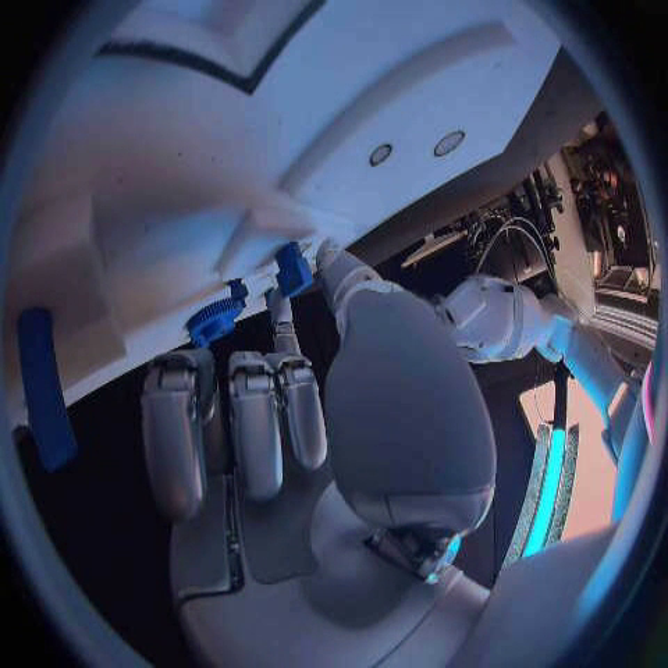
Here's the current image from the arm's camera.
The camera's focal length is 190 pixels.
Is it more than 3 centimetres from the camera to the spot at (223,183)?
(A) No
(B) Yes
(B) Yes
Camera-to-spot at (262,213) range?
(A) 8.3 centimetres
(B) 17.1 centimetres
(C) 11.9 centimetres
(A) 8.3 centimetres
What's the depth of the spot at (185,248) in this frame?
(A) 7.2 centimetres
(B) 15.6 centimetres
(A) 7.2 centimetres
By how much does the camera's distance to the spot at (216,324) exceed its distance to the spot at (178,202)?
(A) 6.9 centimetres
(B) 12.1 centimetres
(C) 3.9 centimetres
(B) 12.1 centimetres
Between the spot at (185,248) and the spot at (213,302), how far is it?
(A) 4.7 centimetres
(B) 9.1 centimetres
(C) 2.4 centimetres
(B) 9.1 centimetres
Along the viewing direction, how far away is the spot at (317,180)?
(A) 11.4 centimetres
(B) 7.3 centimetres
(B) 7.3 centimetres
